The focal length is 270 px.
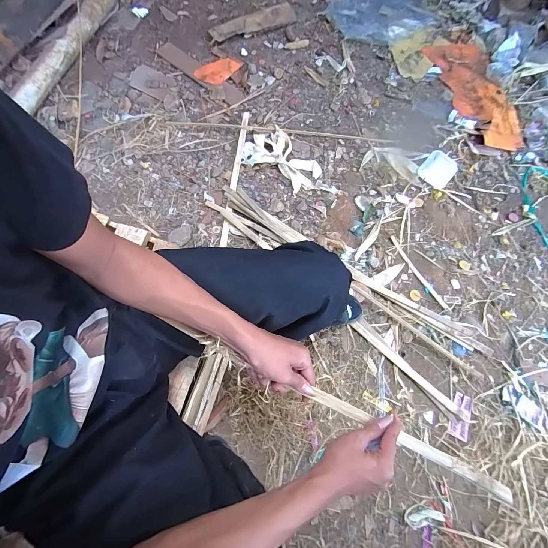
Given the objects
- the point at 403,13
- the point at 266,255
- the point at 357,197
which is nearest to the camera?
the point at 266,255

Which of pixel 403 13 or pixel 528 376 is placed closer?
pixel 528 376

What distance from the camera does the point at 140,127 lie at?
1.100 meters

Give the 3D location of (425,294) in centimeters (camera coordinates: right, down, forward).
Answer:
(50.9, 7.0, 91.3)

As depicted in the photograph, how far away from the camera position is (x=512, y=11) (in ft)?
4.357

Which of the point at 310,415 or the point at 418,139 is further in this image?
the point at 418,139

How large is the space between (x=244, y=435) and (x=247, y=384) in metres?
0.131

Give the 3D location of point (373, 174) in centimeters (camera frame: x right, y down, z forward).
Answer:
(39.2, -39.2, 106.9)

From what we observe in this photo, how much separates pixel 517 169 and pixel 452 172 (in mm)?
278

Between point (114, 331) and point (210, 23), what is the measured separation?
155.9cm

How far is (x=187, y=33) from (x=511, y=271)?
1.709 m

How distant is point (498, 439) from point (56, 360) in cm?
105.8

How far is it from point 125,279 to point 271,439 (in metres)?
0.625

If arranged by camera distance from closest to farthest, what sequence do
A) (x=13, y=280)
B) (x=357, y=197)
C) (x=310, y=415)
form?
(x=13, y=280), (x=310, y=415), (x=357, y=197)

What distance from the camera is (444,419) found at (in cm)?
77.8

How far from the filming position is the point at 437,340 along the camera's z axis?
851 millimetres

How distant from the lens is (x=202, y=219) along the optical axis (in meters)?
0.981

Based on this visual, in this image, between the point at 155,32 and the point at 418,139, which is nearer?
the point at 418,139

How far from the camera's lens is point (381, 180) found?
3.476 ft

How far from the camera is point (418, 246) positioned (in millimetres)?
976

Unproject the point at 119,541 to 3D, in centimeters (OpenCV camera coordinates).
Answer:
(-16.2, 28.1, 28.5)

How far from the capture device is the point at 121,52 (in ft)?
4.029

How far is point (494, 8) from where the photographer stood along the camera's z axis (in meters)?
1.304
